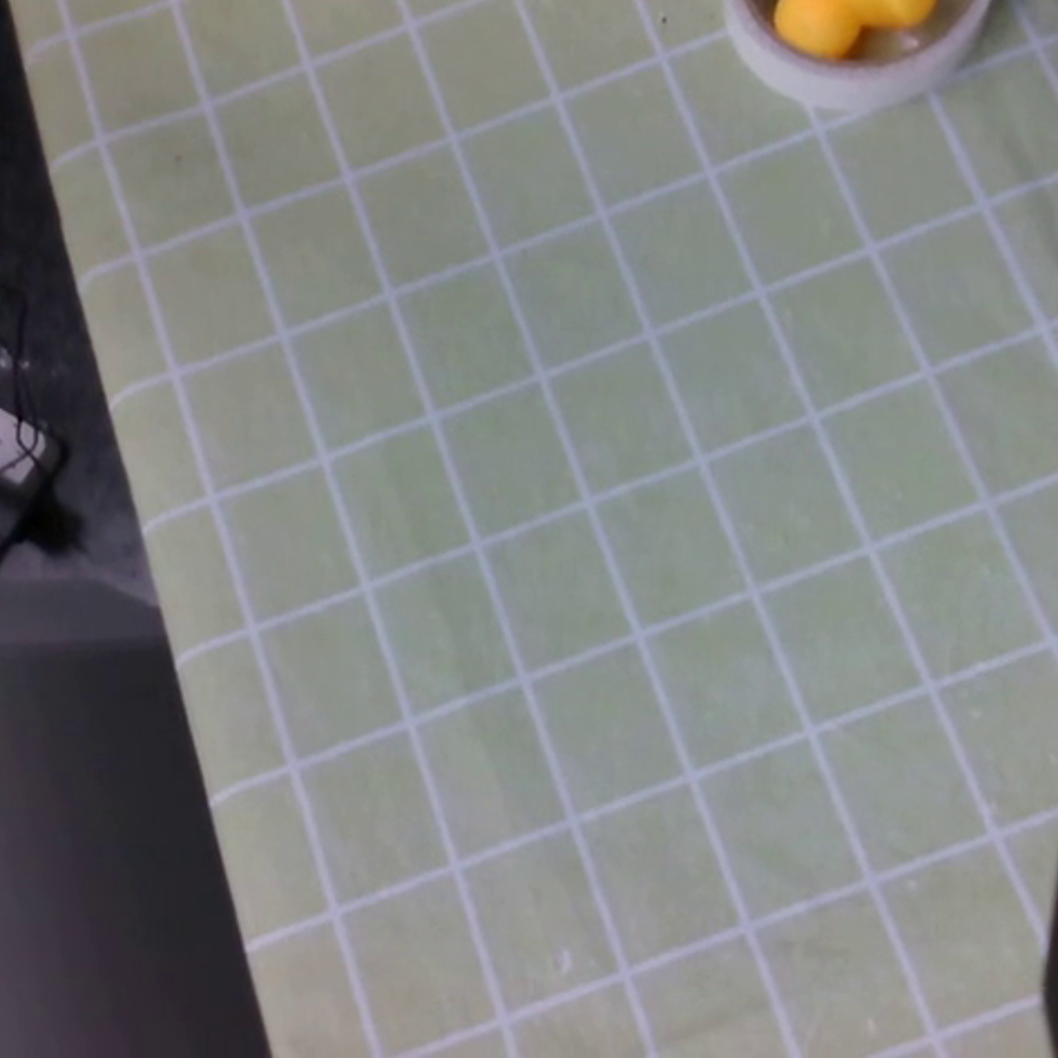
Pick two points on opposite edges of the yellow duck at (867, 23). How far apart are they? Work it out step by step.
Actual size ~ 4.9 cm
Edges: (775, 23), (920, 23)
Apparent size = 920 - 775 = 145 px
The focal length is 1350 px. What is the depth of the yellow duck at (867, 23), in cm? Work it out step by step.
Distance from the camera = focal length * actual size / apparent size = 1350 * 4.9 / 145 = 45.6 cm
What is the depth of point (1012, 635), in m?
0.430
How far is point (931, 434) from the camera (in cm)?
44.6
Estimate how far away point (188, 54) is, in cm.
50.1
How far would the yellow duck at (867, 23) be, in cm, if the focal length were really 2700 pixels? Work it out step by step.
Distance from the camera = focal length * actual size / apparent size = 2700 * 4.9 / 145 = 91.2 cm
